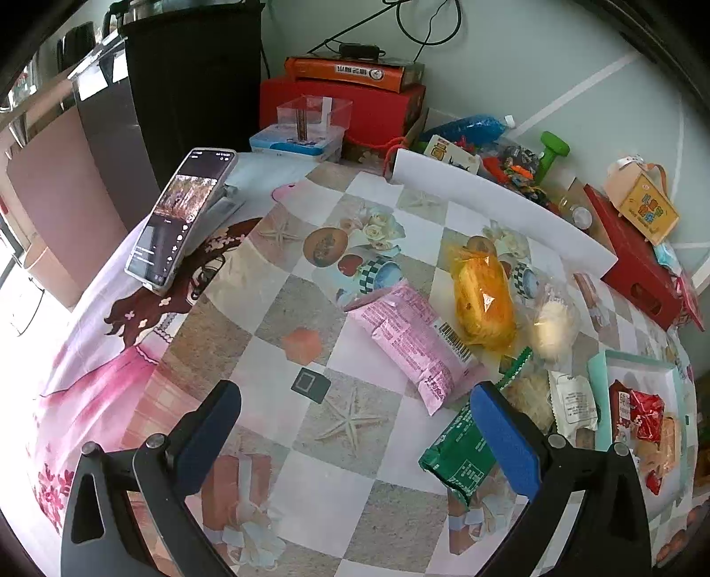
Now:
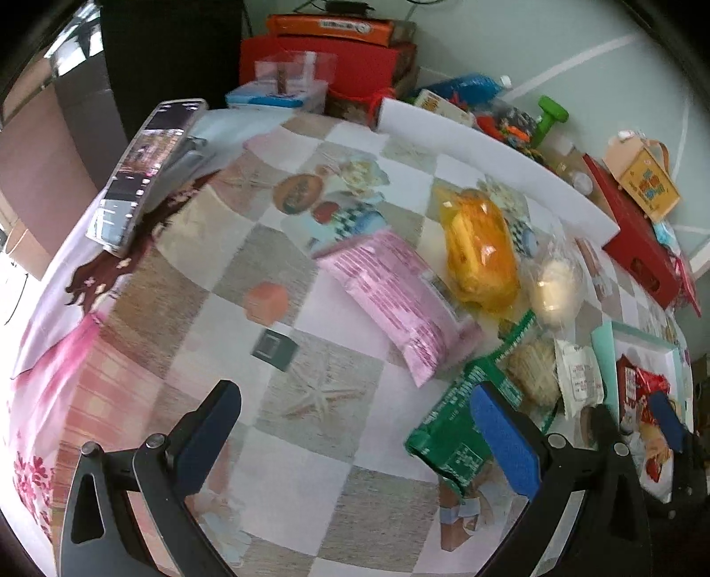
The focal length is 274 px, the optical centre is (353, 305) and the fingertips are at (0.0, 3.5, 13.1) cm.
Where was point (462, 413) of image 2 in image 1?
[466, 436]
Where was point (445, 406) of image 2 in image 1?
[452, 430]
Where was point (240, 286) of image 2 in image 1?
[279, 330]
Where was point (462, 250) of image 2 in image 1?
[467, 299]
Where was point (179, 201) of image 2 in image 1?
[216, 247]
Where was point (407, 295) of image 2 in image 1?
[421, 342]
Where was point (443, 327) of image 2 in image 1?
[451, 367]
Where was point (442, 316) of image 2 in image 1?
[450, 358]
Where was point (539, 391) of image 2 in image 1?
[535, 417]
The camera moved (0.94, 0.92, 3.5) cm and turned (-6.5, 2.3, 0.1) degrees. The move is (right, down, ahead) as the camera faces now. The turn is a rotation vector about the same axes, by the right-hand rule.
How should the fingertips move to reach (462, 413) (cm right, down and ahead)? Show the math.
Match in image 1: (466, 436)
Lens distortion: too large to triangulate
Depth by eye ~ 13.3 cm
Right of the camera ~ 5.9 cm
Down from the camera ~ 5.9 cm
Offset = (right, down, depth) - fingertips = (5.9, 5.9, 13.3) - (0.0, 3.5, 13.1) = (5.9, 2.4, 0.2) cm
Between the fingers? no
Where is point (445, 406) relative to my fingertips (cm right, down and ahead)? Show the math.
Match in image 1: (452, 430)
Lens distortion: too large to triangulate
Depth by eye ~ 13.9 cm
Right of the camera ~ 5.1 cm
Down from the camera ~ 5.6 cm
Offset = (right, down, depth) - fingertips = (5.1, 5.6, 13.9) - (0.0, 3.5, 13.1) = (5.1, 2.1, 0.8) cm
Between the fingers? no
